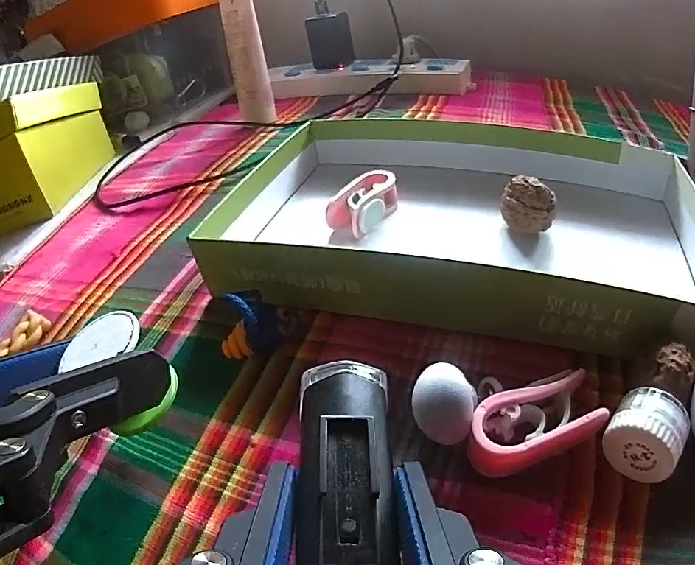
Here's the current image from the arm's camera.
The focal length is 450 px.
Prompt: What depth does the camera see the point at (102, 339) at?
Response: 132 mm.

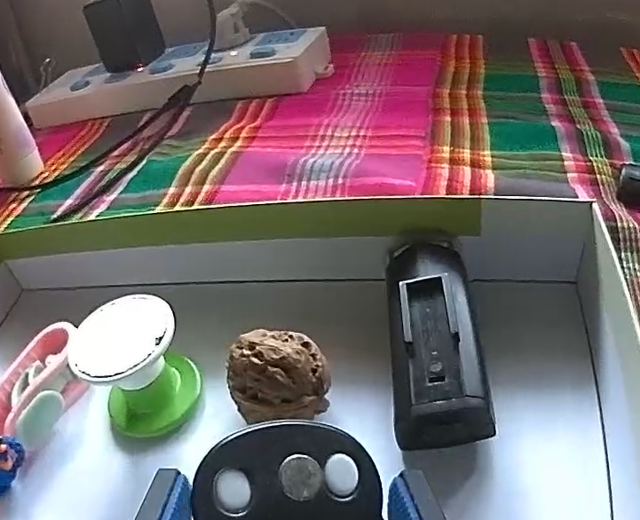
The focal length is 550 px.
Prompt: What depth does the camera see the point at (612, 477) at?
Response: 121 mm.

